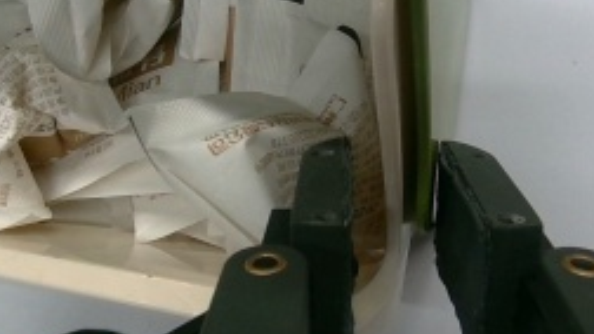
camera to point (578, 22) distance pls
Measure in millimeters. Format: JSON
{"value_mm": 185}
the camera and point (550, 102) less than 70 millimeters apart? Format: JSON
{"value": false}
Is point (423, 299) or point (71, 325) the nearer one? Format: JSON
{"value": "point (423, 299)"}
What depth does the camera see point (559, 163) at (millimeters)? Format: JSON
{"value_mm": 158}
What's the range from the camera to point (427, 302) (millimeters)? Format: JSON
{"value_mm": 147}
depth from camera for point (503, 121)
Measure in millimeters. Format: JSON
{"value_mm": 172}
How far apart, point to point, are point (71, 325) and point (559, 163) (millimeters)? Format: JSON
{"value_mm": 167}
